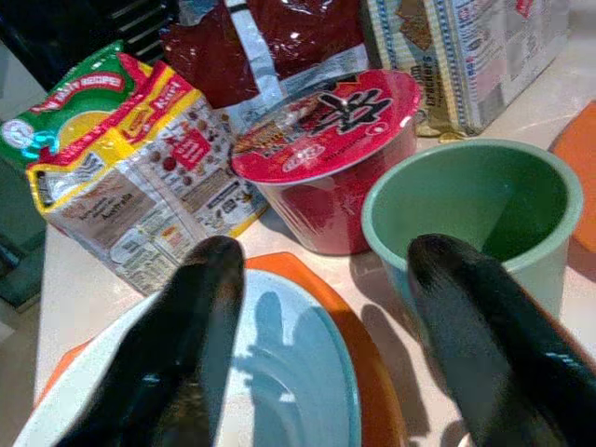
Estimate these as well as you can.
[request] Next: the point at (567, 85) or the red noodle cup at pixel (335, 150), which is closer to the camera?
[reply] The red noodle cup at pixel (335, 150).
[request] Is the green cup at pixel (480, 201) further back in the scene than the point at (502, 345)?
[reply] Yes.
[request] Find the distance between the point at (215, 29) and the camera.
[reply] 29.4 cm.
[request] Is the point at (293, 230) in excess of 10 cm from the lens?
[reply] Yes.
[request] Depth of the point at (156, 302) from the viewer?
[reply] 7.1 cm.
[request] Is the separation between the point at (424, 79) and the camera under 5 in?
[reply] No.
